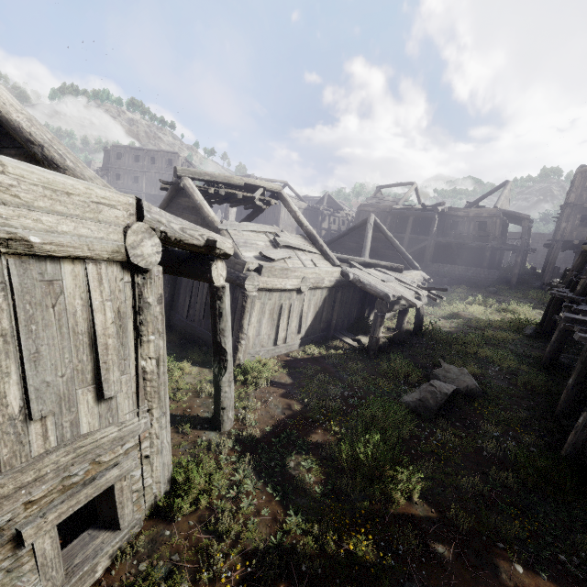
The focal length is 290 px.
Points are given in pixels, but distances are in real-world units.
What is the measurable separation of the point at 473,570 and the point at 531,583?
2.64 feet

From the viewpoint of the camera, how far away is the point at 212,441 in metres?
6.28

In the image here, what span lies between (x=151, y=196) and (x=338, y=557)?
153ft

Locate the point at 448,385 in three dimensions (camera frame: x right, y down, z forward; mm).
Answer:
(4676, 2773, 8828)

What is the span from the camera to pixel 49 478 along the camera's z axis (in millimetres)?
3137

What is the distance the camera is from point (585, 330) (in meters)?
7.12

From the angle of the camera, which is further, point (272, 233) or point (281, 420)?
point (272, 233)

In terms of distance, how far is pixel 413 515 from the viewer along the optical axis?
16.9ft

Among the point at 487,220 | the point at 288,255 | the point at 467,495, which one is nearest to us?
the point at 467,495

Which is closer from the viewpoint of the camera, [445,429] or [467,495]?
[467,495]

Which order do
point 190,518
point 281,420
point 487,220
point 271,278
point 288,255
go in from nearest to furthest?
point 190,518
point 281,420
point 271,278
point 288,255
point 487,220

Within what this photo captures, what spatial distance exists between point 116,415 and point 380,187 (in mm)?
40028

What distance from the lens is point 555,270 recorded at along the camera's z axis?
23516 mm

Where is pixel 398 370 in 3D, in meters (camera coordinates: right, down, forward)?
(3.80, 2.77, 10.62)

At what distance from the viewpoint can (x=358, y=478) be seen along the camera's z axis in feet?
18.2

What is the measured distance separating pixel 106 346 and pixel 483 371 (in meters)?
12.6

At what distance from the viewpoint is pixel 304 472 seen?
19.1ft

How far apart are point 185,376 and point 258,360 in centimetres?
235

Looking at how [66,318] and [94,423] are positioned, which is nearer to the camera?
[66,318]

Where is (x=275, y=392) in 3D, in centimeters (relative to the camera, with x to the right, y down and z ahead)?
(-51, 282, 841)

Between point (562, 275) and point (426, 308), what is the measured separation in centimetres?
701

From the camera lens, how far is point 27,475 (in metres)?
2.93

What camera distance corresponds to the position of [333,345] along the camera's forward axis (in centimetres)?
1238
